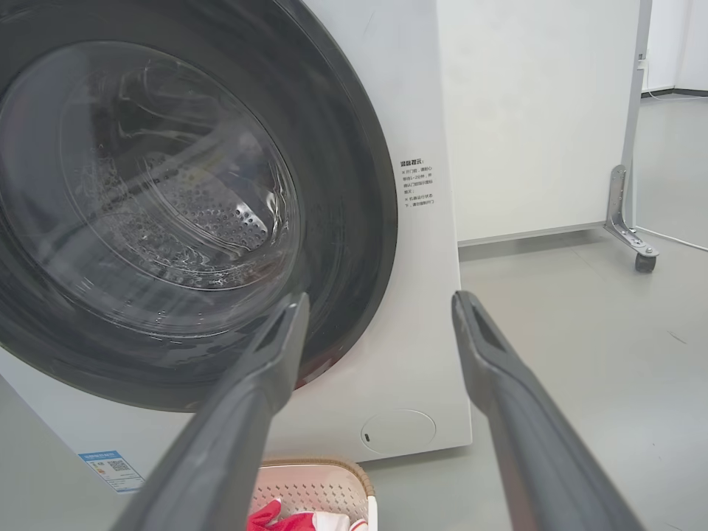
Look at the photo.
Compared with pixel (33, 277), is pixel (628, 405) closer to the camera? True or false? False
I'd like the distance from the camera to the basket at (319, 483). 0.468 m
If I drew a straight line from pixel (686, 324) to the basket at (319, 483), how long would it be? 0.804 m
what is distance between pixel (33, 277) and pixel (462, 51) 0.898 m
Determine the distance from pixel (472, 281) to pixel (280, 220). 0.769 m
